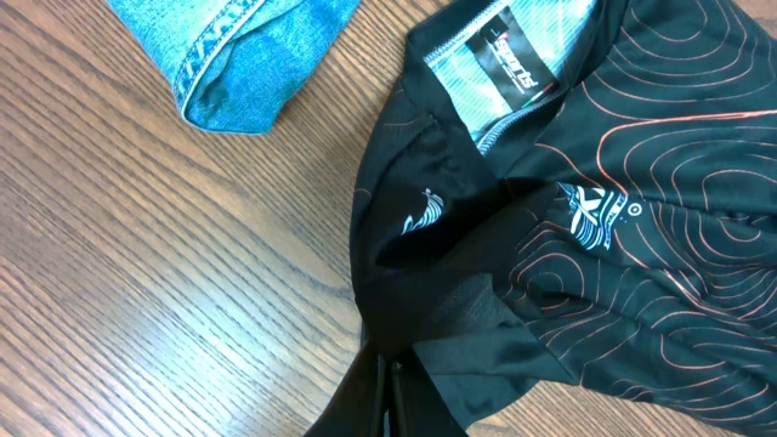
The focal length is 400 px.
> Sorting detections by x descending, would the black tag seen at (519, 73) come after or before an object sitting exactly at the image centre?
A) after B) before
B
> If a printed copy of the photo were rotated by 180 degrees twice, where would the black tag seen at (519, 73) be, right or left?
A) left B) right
B
